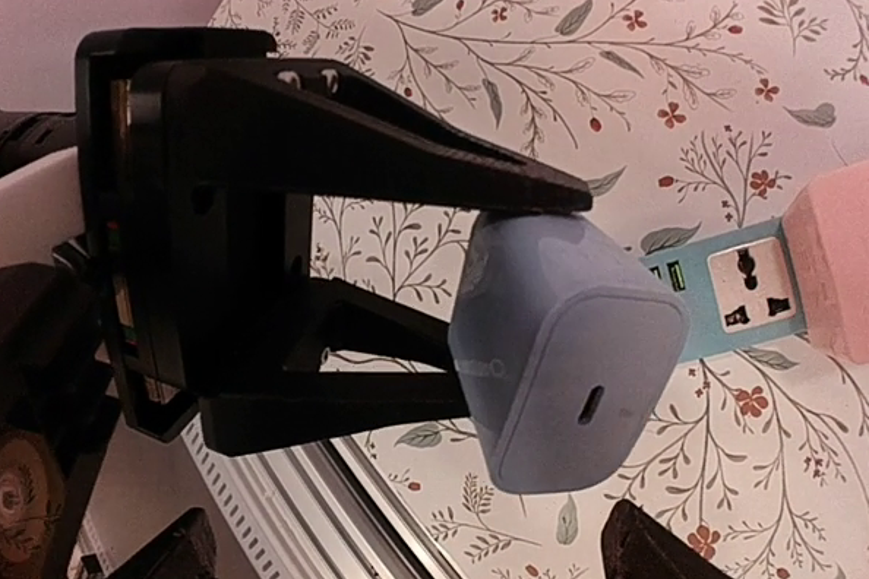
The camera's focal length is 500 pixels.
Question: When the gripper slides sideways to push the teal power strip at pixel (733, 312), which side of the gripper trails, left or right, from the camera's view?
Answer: left

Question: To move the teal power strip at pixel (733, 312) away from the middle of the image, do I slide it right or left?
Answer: right

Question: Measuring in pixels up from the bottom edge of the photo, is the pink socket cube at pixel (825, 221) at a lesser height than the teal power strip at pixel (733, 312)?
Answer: no

